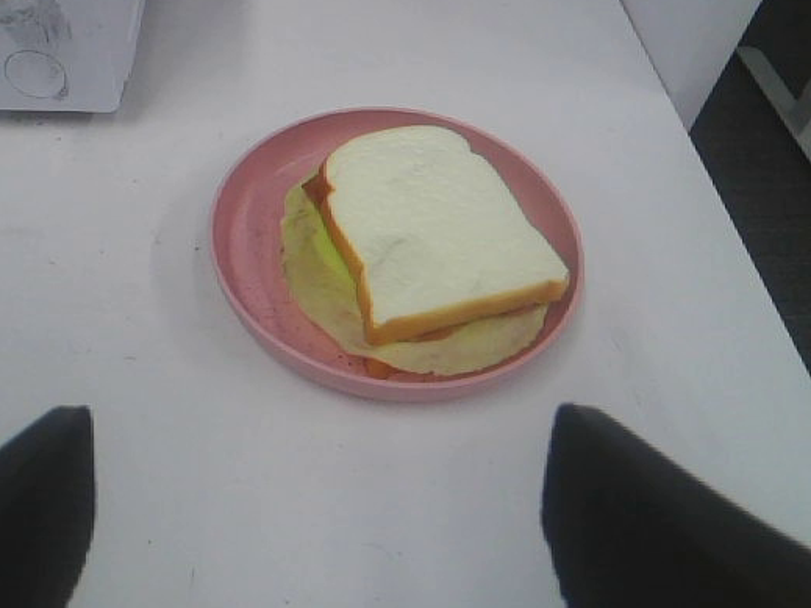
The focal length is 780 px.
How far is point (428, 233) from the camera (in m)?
0.410
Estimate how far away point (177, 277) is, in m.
0.447
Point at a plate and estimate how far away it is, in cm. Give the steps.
Location: (252, 250)
Edge pixels: (211, 255), (582, 255)
Apparent size = 582 - 211 = 371 px
Real size ≈ 20.3 cm
Distance = focal length · real size / apparent size = 780 · 20.3 / 371 = 42.7 cm
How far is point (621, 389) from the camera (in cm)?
41.6
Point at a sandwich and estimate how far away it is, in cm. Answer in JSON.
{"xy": [432, 233], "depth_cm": 41.0}
